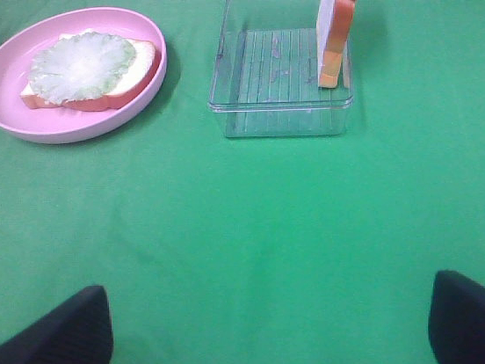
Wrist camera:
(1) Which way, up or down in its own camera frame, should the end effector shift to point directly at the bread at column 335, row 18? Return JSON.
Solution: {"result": "up"}
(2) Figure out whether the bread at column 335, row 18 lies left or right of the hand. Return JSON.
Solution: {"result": "right"}
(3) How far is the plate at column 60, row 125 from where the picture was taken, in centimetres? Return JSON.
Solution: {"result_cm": 45.8}
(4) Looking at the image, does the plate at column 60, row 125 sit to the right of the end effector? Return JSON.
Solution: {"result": false}
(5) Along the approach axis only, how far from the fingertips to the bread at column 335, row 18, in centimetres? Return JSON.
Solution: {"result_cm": 31.9}
